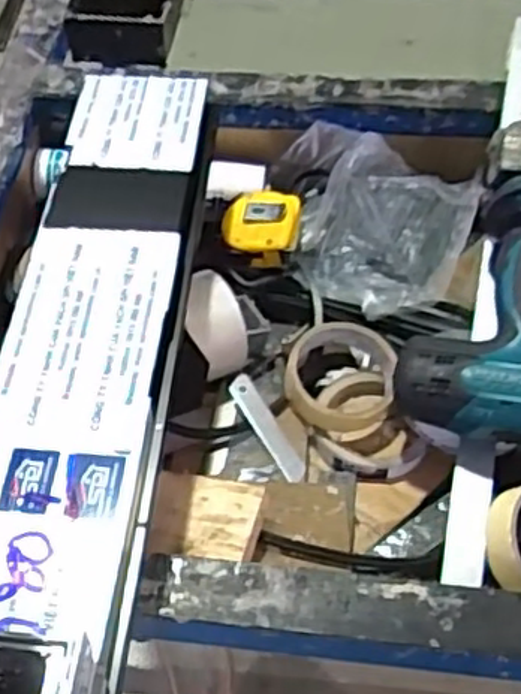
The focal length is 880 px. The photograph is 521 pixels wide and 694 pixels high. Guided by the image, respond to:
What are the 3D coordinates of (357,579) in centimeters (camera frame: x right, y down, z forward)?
(5.8, 14.0, 52.1)

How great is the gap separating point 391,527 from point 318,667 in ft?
2.359

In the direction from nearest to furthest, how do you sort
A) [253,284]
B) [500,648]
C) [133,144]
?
[500,648] < [133,144] < [253,284]

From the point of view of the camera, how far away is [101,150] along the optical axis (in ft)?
2.281

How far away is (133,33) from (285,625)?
64.1 cm

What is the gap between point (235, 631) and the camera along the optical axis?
0.508 m

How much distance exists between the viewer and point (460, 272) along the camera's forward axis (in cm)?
81.0

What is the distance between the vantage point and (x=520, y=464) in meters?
0.674

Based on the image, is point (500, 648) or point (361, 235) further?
point (361, 235)

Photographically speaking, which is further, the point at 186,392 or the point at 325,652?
the point at 186,392

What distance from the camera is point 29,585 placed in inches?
18.01

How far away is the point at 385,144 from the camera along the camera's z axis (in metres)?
0.825

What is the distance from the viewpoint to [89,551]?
0.477 meters

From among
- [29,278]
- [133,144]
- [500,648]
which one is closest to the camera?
[500,648]

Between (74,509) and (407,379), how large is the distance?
266mm

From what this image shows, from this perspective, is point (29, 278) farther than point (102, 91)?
No

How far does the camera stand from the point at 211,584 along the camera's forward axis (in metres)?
0.518

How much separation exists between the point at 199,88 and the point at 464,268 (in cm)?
28.3

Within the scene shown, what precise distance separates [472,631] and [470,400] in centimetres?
17.2

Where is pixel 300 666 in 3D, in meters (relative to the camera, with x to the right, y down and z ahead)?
(0.061, 0.477, 1.273)

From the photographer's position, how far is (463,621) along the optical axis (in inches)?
19.95

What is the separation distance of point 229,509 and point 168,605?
4.00 inches

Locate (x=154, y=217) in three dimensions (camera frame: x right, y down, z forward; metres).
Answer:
(-0.076, -0.092, 0.642)
